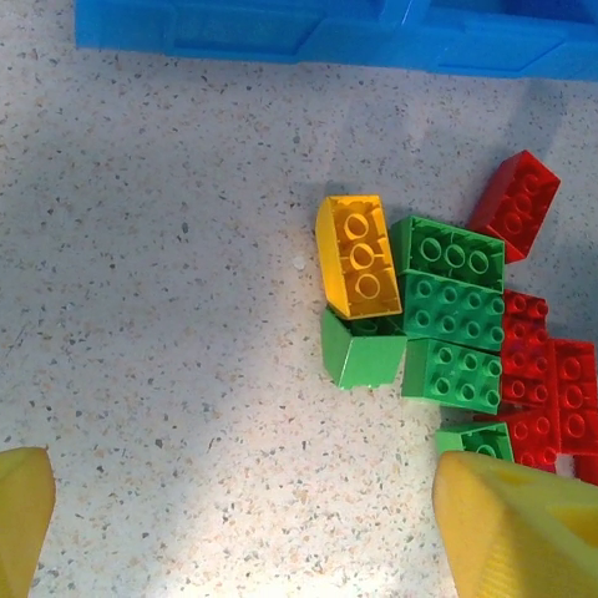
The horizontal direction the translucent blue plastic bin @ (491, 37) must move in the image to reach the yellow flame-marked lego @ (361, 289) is left.
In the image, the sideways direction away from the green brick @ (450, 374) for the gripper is left.
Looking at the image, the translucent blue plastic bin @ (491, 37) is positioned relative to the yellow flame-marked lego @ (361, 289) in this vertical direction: up.
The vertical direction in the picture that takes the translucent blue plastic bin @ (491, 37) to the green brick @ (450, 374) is down.
